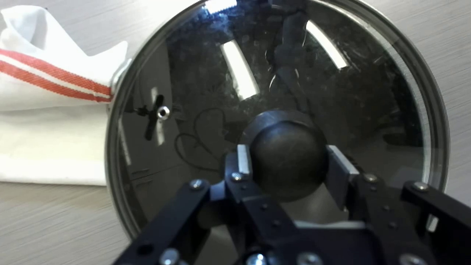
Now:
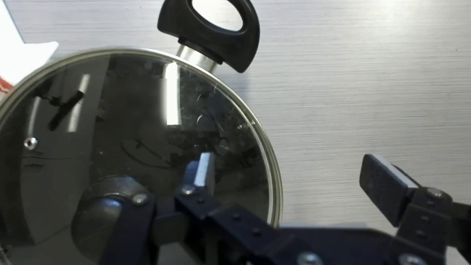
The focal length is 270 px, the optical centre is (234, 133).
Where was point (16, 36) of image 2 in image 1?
[83, 56]
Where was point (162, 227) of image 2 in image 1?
on the gripper
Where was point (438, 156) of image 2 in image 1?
out of view
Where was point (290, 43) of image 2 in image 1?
out of view
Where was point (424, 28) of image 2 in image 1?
out of view
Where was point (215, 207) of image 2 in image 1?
on the gripper
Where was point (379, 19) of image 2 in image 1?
out of view
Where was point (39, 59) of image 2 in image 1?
[119, 58]
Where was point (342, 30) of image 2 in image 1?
out of view
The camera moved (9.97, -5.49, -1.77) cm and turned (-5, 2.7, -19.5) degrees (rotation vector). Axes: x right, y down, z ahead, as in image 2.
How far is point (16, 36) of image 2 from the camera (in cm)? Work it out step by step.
Same point in image 1: (83, 56)
Lens distortion: small
Without the rotation = (83, 56) rotated by (5, -2.7, 19.5) degrees = (101, -24)
Shift in x = 101 - 16 = 85 px
Pixels from centre = 101 - 234 = -133 px
Depth = (focal length * move right - pixels from centre * move ahead) / shift = (270 * 9.97 - (-133) * (-1.77)) / 85 = (2691.9 - 235.41) / 85 = 2456.49 / 85 = 28.9 cm
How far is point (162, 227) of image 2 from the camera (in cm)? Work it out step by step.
Same point in image 1: it moves with the camera, so can't triangulate
Depth ~ 10.7 cm
